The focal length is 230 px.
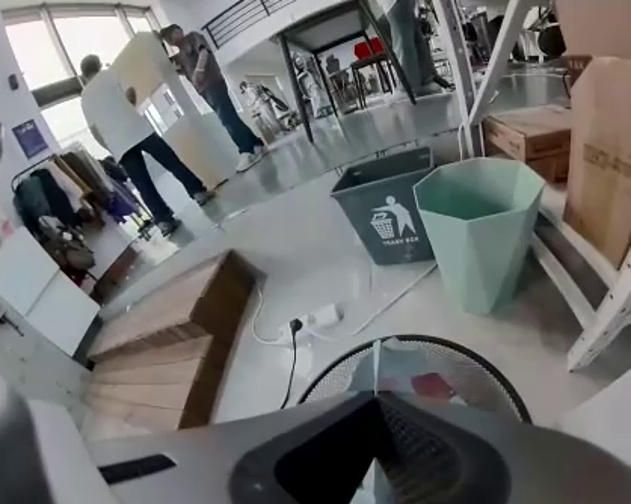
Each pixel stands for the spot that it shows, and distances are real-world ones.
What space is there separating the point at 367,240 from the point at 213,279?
591 mm

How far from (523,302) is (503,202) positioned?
24.2 centimetres

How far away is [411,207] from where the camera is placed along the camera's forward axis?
1.702 feet

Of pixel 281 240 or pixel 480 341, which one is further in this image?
pixel 281 240

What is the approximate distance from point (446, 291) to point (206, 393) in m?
0.798

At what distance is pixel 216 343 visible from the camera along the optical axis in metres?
0.769

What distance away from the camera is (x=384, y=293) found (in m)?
0.630

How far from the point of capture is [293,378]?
57.7 centimetres

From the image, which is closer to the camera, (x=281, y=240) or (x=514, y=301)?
(x=514, y=301)

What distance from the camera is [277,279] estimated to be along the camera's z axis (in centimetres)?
99.6

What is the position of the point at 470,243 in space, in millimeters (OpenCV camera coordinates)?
(229, -18, 290)

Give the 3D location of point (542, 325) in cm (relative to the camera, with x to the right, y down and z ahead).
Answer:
(48.1, 15.0, 31.7)

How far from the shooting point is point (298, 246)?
0.917 metres

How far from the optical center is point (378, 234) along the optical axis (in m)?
0.624

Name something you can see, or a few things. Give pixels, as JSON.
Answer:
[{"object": "bin", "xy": [492, 367]}, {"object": "trash", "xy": [393, 362]}]

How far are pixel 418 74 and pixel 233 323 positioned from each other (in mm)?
1961

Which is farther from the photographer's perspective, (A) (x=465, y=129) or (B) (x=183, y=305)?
(B) (x=183, y=305)

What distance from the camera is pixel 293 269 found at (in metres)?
0.985
